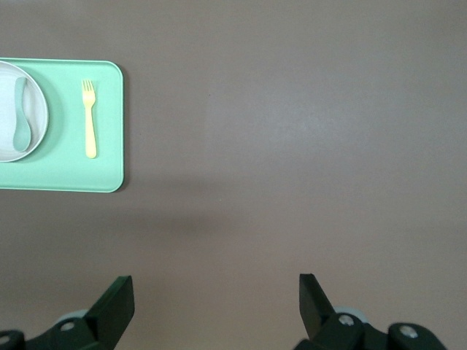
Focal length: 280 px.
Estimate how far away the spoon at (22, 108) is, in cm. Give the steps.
Physical size: about 14.9 cm
Opposite edges: (22, 77), (22, 151)
Size in the image = 151 - 77 = 74 px
Distance from the camera = focal length * physical size / size in the image = 280 * 14.9 / 74 = 56.4 cm
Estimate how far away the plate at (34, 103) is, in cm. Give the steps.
Physical size: about 17.4 cm
Opposite edges: (24, 71), (24, 157)
Size in the image = 157 - 71 = 86 px
Distance from the camera = focal length * physical size / size in the image = 280 * 17.4 / 86 = 56.7 cm
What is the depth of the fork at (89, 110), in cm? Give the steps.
Physical size: about 15.8 cm
Opposite edges: (87, 79), (92, 157)
Size in the image = sqrt((92 - 87)^2 + (157 - 79)^2) = 78 px
Distance from the camera = focal length * physical size / size in the image = 280 * 15.8 / 78 = 56.7 cm
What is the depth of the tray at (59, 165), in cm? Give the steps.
Physical size: about 26.8 cm
Opposite edges: (62, 60), (62, 190)
Size in the image = 190 - 60 = 130 px
Distance from the camera = focal length * physical size / size in the image = 280 * 26.8 / 130 = 57.7 cm
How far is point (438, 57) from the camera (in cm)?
54.9
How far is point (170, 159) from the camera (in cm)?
58.4
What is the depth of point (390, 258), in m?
0.593
